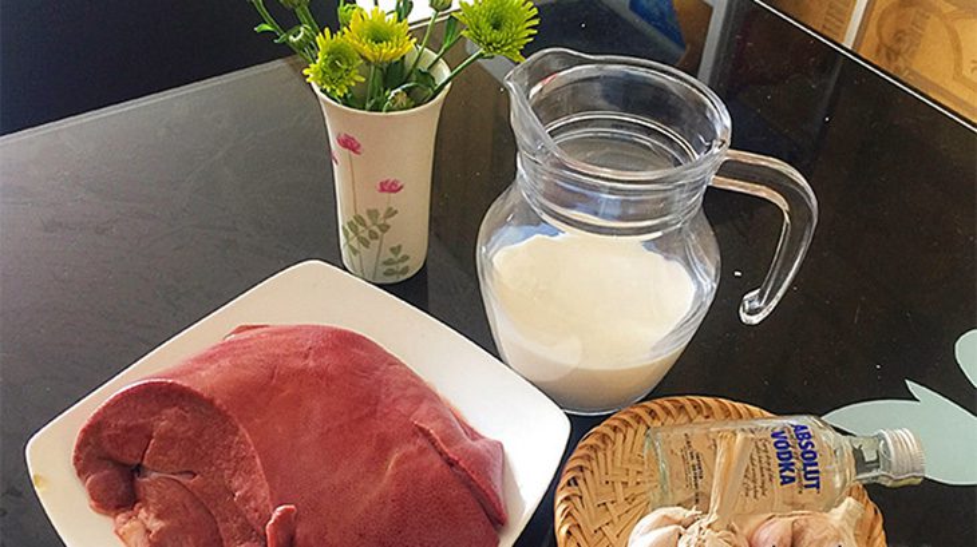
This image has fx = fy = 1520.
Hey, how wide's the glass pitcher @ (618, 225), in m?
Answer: 0.130
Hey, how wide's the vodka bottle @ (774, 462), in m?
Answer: 0.036
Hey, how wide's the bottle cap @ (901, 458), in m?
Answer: 0.022
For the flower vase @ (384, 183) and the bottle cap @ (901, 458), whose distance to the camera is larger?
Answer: flower vase
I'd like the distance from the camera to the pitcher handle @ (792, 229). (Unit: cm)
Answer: 64.4
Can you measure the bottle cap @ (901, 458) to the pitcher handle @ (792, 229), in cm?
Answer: 10.8
